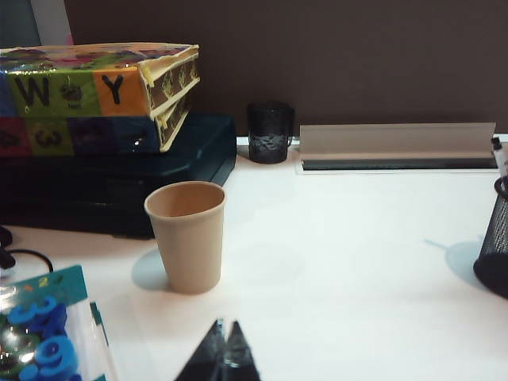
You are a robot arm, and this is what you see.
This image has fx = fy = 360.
Input: Could you tell me the width of the dark mug?
Output: Roughly 0.084m
Input: Could you tell me the width of the beige cup?
Output: Roughly 0.062m
Input: How far is the dark mug from me, looking through this camera?
Output: Roughly 0.641m
Input: Okay, and how long is the beige cup?
Output: Roughly 0.111m
Input: What's the distance to the box from the camera position?
Output: Roughly 0.404m
